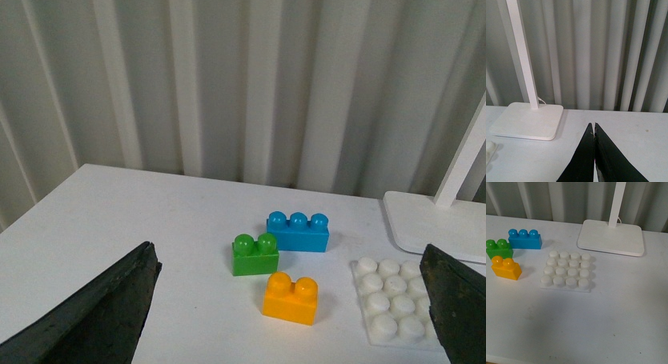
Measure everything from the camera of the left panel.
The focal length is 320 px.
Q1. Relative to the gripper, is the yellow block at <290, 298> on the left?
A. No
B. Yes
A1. A

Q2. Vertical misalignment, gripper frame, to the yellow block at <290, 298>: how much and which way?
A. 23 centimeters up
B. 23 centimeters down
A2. B

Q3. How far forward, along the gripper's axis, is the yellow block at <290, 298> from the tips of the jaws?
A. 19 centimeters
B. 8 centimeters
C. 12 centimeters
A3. A

